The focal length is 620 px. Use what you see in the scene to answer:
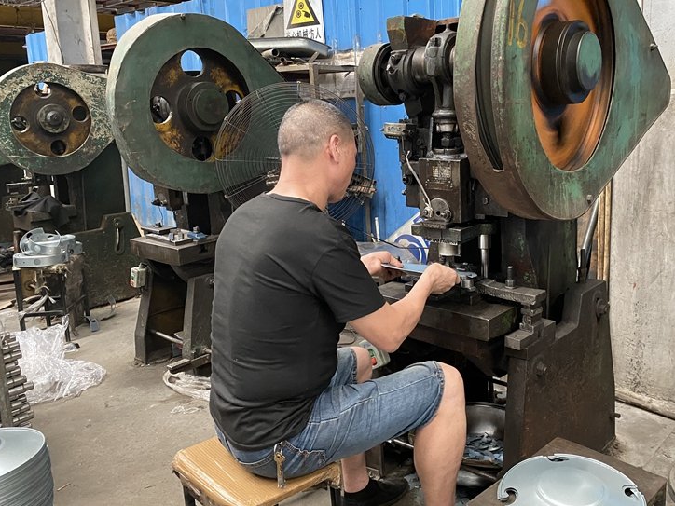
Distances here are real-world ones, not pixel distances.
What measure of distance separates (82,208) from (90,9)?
1.79m

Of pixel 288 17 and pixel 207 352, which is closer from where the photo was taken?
pixel 207 352

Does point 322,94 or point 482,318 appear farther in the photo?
point 322,94

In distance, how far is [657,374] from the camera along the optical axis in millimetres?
2440

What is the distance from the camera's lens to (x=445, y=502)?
1.61 meters

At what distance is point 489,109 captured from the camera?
1.37 m

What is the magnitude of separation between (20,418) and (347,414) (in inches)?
54.3

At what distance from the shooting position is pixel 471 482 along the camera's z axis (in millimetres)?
2017

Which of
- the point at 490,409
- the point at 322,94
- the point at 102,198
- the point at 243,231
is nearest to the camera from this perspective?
the point at 243,231

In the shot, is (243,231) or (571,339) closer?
(243,231)

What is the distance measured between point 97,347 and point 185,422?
1.21 meters

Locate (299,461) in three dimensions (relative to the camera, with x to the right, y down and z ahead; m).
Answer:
(-0.09, 0.49, 1.45)

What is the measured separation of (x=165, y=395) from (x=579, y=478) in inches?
84.4

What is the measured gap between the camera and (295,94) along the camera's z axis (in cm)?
295

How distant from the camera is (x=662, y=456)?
2.19m

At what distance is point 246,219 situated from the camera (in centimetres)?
148

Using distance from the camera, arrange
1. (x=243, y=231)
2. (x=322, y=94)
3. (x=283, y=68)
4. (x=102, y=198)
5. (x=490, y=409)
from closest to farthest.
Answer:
(x=243, y=231), (x=490, y=409), (x=322, y=94), (x=283, y=68), (x=102, y=198)

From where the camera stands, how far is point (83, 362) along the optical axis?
3.31 meters

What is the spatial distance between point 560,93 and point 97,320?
3406 millimetres

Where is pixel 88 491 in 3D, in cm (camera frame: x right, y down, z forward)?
(-90, 86, 225)

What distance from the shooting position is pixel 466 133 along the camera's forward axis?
141 cm

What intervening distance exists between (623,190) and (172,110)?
78.6 inches

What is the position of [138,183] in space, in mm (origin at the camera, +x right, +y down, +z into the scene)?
(-1834, -644, 5726)
